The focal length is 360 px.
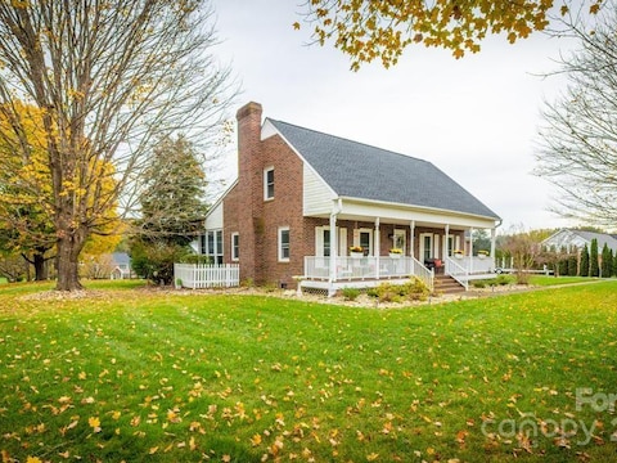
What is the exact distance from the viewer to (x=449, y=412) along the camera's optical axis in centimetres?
445

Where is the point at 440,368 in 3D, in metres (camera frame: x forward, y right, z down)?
(5.97, 2.15, 2.25)

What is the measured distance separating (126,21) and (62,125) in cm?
387

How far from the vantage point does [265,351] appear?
254 inches

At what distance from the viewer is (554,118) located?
8.26m

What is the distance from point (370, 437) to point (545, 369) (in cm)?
382

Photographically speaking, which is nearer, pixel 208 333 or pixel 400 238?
pixel 208 333

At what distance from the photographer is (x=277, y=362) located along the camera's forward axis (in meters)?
5.99

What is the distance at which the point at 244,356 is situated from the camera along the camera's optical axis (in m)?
6.11

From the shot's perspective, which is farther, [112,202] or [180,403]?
[112,202]

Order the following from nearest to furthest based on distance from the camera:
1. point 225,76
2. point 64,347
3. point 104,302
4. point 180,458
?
point 180,458 < point 64,347 < point 104,302 < point 225,76

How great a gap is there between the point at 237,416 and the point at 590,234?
6175 centimetres

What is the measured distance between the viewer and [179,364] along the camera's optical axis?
5555mm

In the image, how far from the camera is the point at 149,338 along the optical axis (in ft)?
22.0

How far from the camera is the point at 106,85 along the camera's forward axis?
11.8 meters

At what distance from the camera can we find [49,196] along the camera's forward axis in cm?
1183

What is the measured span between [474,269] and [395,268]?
690 centimetres

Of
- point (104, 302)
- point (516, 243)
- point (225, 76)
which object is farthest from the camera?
point (516, 243)

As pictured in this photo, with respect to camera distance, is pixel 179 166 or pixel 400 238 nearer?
pixel 179 166

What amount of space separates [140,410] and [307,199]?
11.6m

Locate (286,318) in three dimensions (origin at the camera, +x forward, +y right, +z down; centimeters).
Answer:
(913, -59, 221)

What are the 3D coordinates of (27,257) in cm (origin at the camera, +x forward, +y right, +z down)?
(2494, -2008, 188)

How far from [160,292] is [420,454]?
44.8ft
